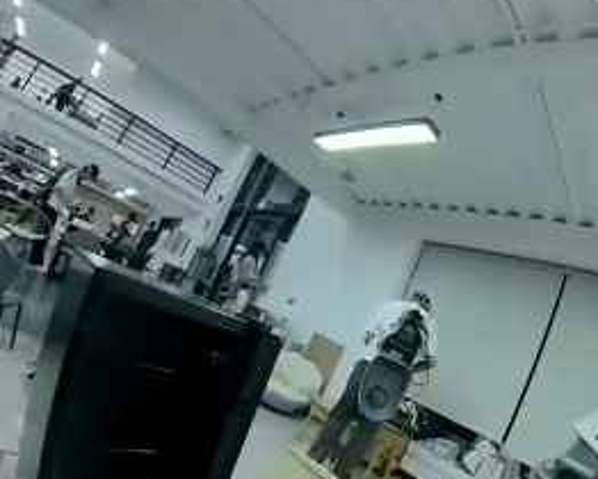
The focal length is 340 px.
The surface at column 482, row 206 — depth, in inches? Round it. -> approx. 133 in
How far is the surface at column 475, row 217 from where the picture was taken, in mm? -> approx. 3557 mm
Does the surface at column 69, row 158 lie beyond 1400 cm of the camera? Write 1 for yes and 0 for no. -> 0
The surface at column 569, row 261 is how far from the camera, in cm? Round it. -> approx. 267 cm
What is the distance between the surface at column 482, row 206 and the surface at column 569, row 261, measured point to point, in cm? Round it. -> approx. 107 cm
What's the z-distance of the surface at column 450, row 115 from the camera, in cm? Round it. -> approx. 248 cm
